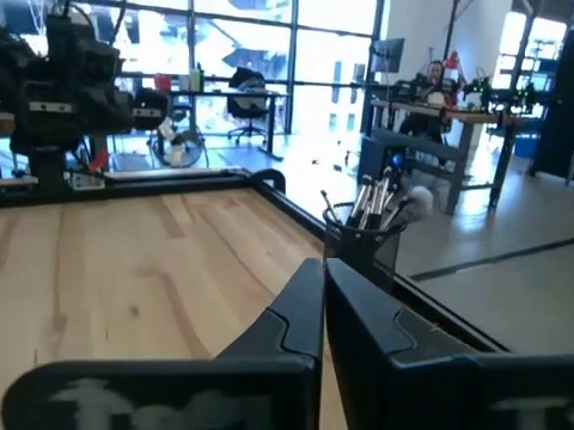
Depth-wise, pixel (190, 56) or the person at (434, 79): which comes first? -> The person at (434, 79) is closer to the camera.
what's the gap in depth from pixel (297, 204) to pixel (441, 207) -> 2.7 meters behind.
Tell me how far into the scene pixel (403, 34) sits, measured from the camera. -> It's roughly 4.3 meters from the lens.
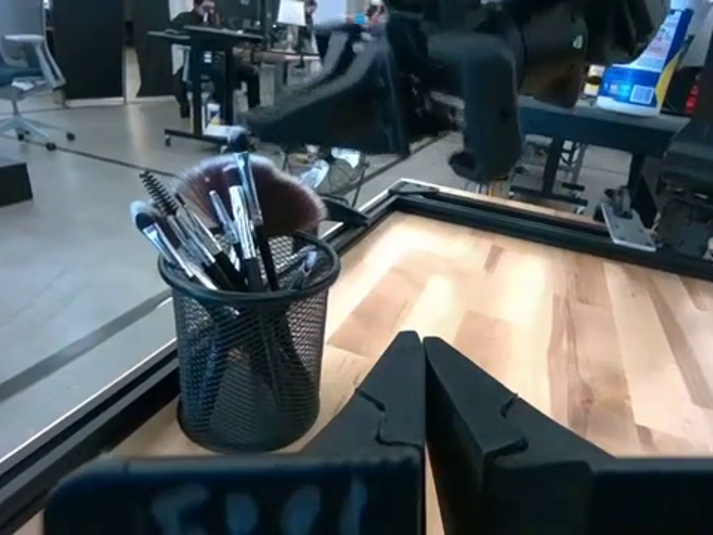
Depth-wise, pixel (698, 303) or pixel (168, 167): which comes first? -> Pixel (698, 303) is closer to the camera.
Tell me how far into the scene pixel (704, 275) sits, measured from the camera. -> It's roughly 0.5 meters from the lens.
